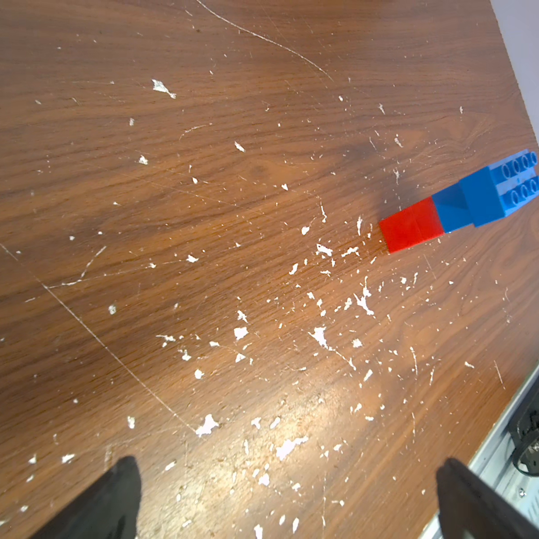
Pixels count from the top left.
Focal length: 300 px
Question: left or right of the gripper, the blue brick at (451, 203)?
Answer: right

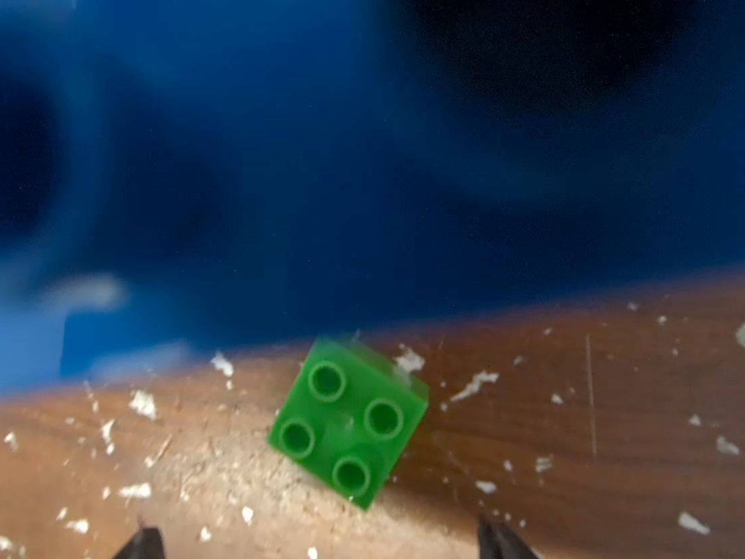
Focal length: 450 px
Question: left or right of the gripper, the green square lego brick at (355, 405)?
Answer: right

